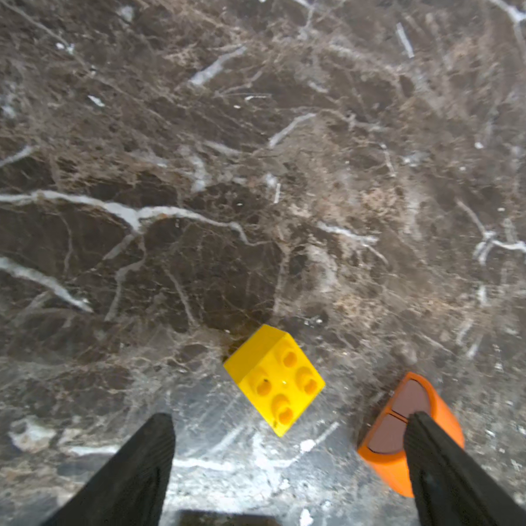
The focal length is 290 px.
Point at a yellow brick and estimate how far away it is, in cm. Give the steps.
Pixel: (271, 371)
Opposite edges: (249, 399), (304, 354)
Apparent span = sqrt((304 - 249)^2 + (399 - 354)^2) = 71 px
Actual span: about 3.1 cm
Depth = focal length * actual span / apparent span = 290 * 3.1 / 71 = 12.7 cm
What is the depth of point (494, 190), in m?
0.260
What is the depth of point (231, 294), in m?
0.167
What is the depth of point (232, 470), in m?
0.161
